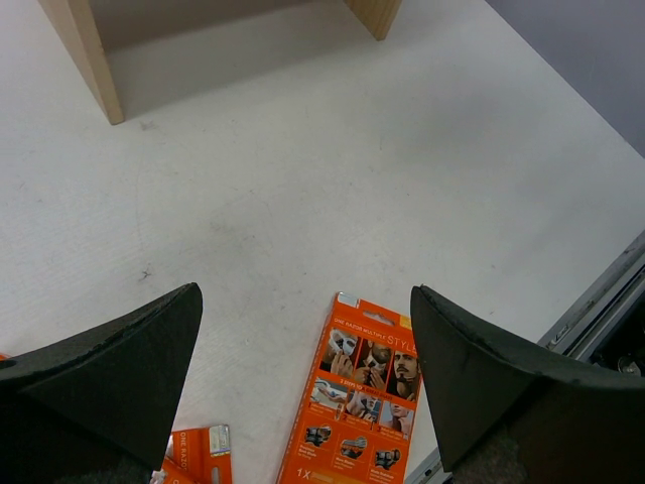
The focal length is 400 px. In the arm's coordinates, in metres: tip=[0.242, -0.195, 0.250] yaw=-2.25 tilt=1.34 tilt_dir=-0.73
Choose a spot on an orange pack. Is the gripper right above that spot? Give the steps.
Orange pack: pixel (355, 418)
Going straight down, the gripper lands at: (255, 376)
Error right in the picture ≈ 0.086 m
Error up in the picture ≈ -0.035 m
Picture right, in the arm's axes = (cos(yaw), sin(yaw)) = (cos(-2.25), sin(-2.25)) = (-0.628, -0.778)
Picture up, in the arm's axes = (-sin(yaw), cos(yaw)) = (0.778, -0.628)
Move = error right × picture right + error up × picture up = 0.086 × (-0.628, -0.778) + (-0.035) × (0.778, -0.628) = (-0.081, -0.045) m
Target = tip + move = (0.242, -0.195) + (-0.081, -0.045) = (0.161, -0.240) m
Distance to move = √((-0.081)² + (-0.045)²) = 0.093 m
Lined up (within 0.02 m)? 0.093 ≥ 0.02, so no
